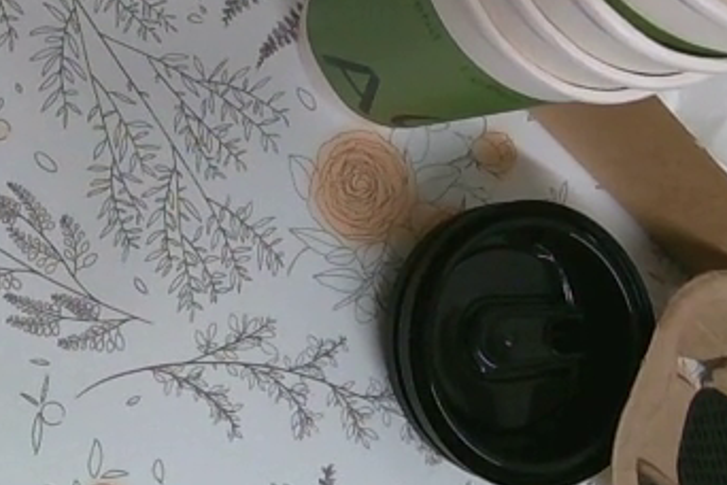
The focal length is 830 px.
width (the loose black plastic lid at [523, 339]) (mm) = 89
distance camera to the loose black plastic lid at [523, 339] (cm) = 27.9
